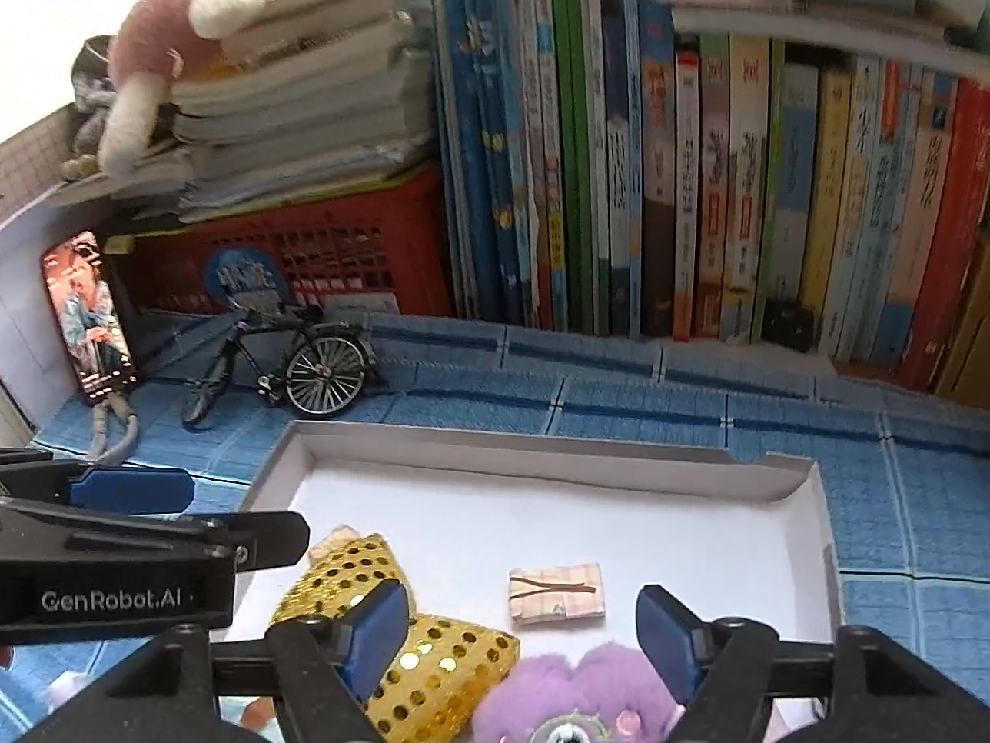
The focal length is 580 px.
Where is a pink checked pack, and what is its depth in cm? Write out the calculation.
Position in the image: (556, 595)
Endpoints: (507, 599), (604, 591)
Size in pixels = √((604 − 507)² + (599 − 591)²) = 97 px
Physical size ≈ 4.5 cm
Distance from the camera = focal length × physical size / size in pixels = 580 × 4.5 / 97 = 26.9 cm
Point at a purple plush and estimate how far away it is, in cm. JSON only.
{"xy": [573, 695], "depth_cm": 19.7}
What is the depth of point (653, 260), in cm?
38.2
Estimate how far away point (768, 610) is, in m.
0.25
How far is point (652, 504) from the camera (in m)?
0.30
